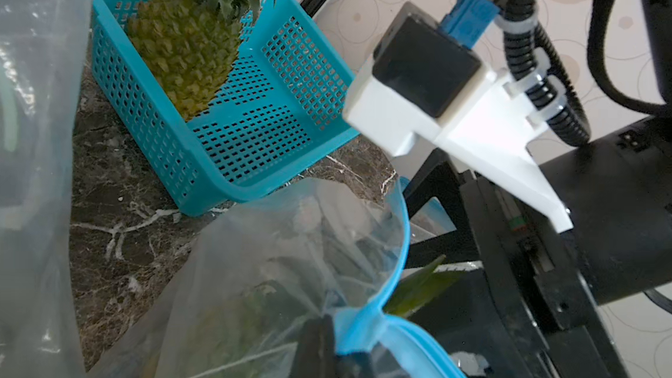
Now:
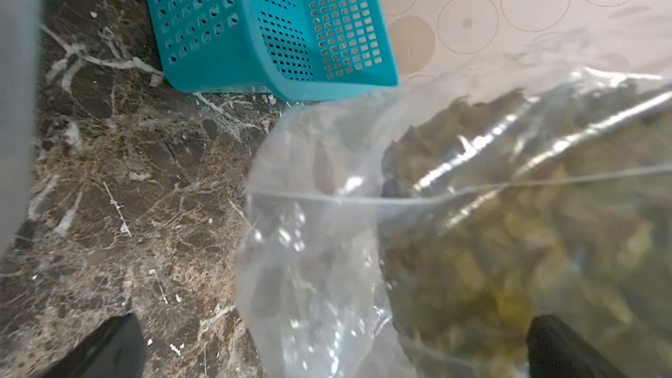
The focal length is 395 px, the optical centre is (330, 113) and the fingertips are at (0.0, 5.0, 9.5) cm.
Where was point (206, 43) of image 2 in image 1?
[192, 186]
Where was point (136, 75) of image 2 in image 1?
[162, 221]
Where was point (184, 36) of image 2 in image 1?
[179, 185]
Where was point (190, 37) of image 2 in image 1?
[182, 185]
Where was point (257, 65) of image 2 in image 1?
[222, 193]
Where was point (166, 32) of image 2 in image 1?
[169, 184]
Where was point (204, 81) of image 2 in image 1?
[204, 207]
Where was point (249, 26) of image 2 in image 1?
[207, 171]
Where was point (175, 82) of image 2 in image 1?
[189, 213]
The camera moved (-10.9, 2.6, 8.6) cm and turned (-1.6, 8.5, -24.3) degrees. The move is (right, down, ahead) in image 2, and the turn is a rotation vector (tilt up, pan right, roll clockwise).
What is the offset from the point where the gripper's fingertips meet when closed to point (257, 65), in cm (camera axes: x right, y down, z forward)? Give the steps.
Same point in image 1: (222, 193)
Lens distortion: small
With the camera's turn undone = (222, 193) rotated by (1.6, -8.5, 24.3) degrees = (135, 119)
Disparity in x = 135 - 257 = -122 px
Pixels from centre = 135 - 330 = -195 px
Depth = (focal length * move right - pixels from centre * move ahead) / disparity = (395 * (-10.9) - (-195) * 8.6) / (-122) = (-4305.5 - (-1677)) / (-122) = -2628.5 / (-122) = 21.5 cm
Right of the camera ~ -4.0 cm
Down from the camera ~ -2.4 cm
Offset = (right, down, depth) - fingertips = (-4.0, -2.4, 21.5) - (0.0, 5.0, 9.5) = (-4.0, -7.4, 12.0) cm
Is that point where the fingertips would close? no
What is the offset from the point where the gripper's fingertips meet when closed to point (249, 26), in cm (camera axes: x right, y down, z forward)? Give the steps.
Same point in image 1: (207, 171)
Lens distortion: small
With the camera's turn undone = (207, 171) rotated by (1.6, -8.5, 24.3) degrees = (129, 92)
Disparity in x = 129 - 249 = -120 px
Pixels from centre = 129 - 330 = -201 px
Depth = (focal length * move right - pixels from centre * move ahead) / disparity = (395 * (-10.9) - (-201) * 8.6) / (-120) = (-4305.5 - (-1728.6)) / (-120) = -2576.9 / (-120) = 21.5 cm
Right of the camera ~ -4.4 cm
Down from the camera ~ -4.4 cm
Offset = (right, down, depth) - fingertips = (-4.4, -4.4, 21.5) - (0.0, 5.0, 9.5) = (-4.4, -9.4, 12.0) cm
Is that point where the fingertips would close? no
